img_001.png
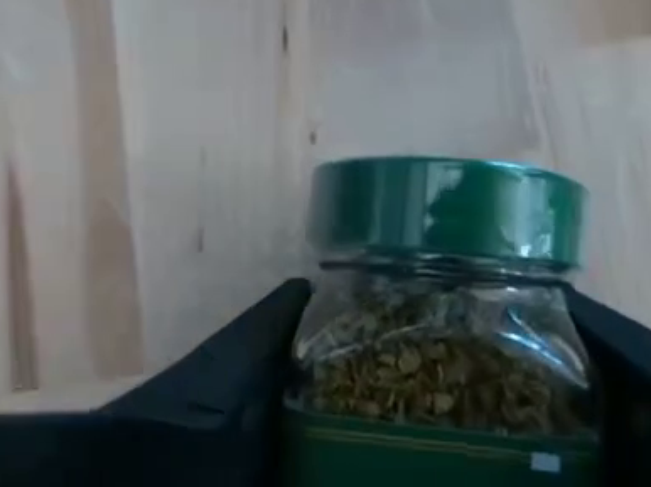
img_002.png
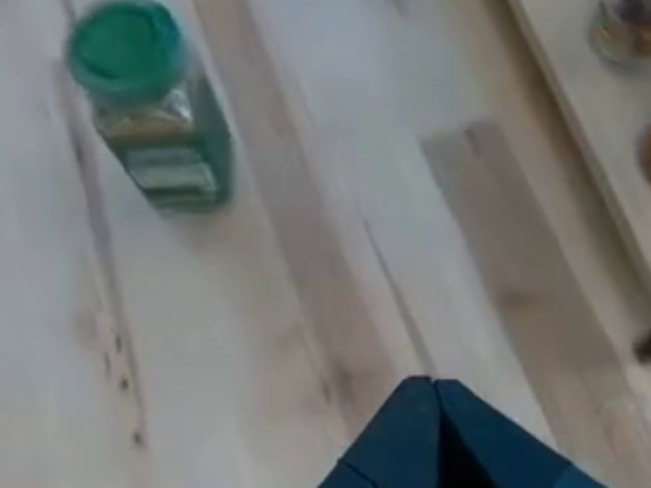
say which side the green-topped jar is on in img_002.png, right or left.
left
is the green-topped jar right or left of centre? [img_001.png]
right
